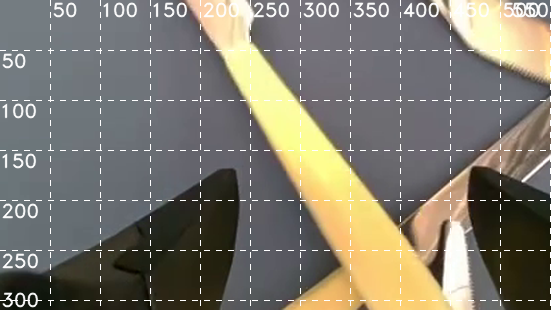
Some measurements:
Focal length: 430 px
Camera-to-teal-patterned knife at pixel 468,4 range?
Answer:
Roughly 134 mm
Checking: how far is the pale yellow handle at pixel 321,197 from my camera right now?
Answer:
Roughly 120 mm
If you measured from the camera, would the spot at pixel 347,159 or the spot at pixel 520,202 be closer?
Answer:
The spot at pixel 520,202
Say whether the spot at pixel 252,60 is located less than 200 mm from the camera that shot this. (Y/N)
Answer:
Y
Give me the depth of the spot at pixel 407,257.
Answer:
Roughly 117 mm
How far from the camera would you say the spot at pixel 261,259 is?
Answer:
Roughly 131 mm
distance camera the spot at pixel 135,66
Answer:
Roughly 132 mm
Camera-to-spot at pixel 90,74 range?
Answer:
Roughly 132 mm
